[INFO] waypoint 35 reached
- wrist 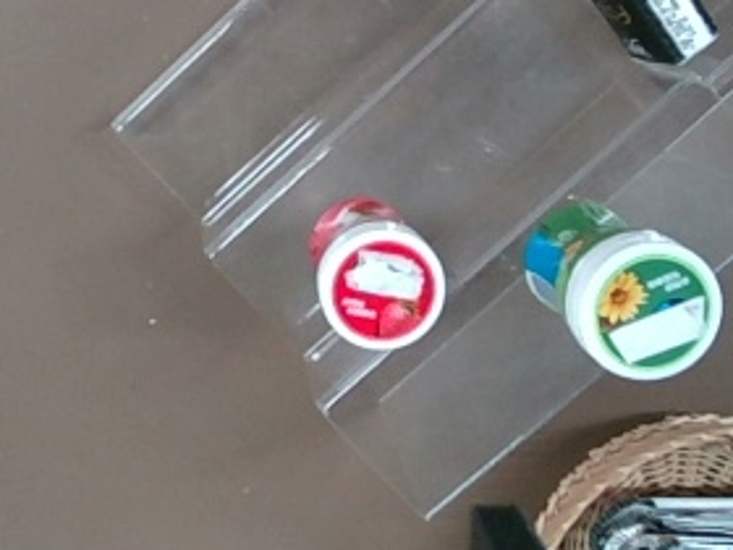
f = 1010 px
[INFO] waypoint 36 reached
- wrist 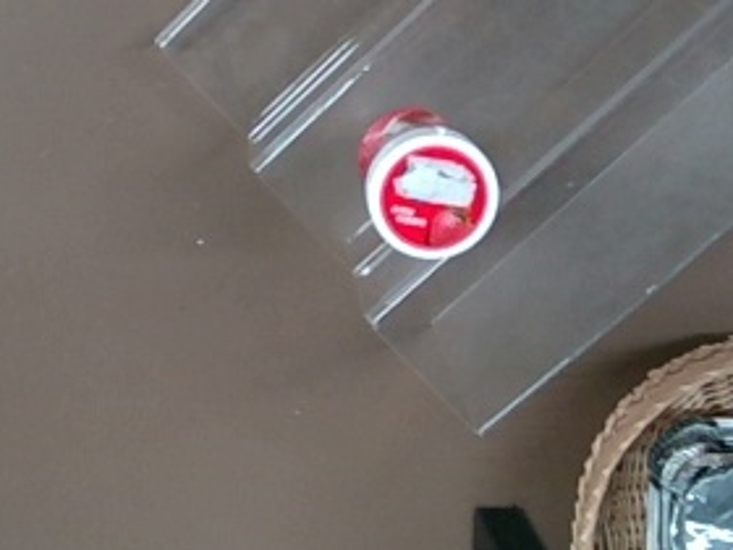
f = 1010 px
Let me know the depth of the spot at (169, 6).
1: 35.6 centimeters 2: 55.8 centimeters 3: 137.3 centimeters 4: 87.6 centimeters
2
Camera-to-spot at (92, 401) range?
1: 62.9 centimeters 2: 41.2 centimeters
1
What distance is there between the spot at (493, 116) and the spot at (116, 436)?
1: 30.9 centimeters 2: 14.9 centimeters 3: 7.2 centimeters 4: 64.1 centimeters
1
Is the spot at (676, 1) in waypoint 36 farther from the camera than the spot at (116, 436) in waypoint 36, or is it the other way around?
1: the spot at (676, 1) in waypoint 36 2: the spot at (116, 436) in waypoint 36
2
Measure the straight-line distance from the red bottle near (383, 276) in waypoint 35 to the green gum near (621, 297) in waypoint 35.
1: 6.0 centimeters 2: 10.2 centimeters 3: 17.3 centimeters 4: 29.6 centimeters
2
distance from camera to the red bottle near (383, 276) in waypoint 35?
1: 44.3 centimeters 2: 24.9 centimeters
1
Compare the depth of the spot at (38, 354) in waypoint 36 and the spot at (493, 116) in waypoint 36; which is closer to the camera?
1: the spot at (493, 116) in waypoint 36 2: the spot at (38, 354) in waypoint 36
1
